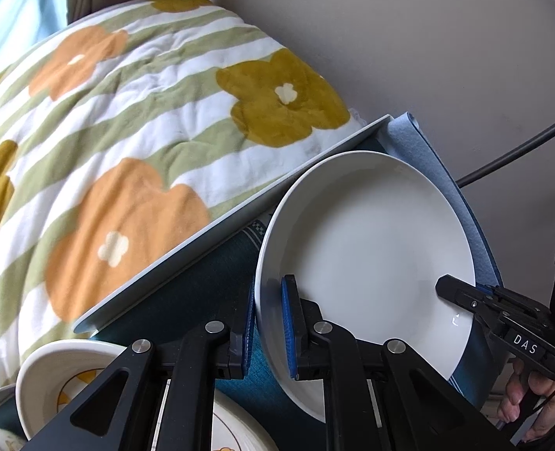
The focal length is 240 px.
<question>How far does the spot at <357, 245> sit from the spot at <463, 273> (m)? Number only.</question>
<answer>0.108</answer>
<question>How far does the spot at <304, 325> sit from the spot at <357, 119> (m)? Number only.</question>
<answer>0.642</answer>
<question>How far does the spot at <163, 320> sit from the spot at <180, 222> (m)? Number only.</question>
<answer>0.218</answer>
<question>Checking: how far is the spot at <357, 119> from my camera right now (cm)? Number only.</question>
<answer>59.2</answer>
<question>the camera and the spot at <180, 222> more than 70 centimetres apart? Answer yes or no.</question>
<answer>No</answer>
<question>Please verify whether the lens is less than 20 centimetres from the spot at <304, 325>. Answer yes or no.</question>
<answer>Yes</answer>
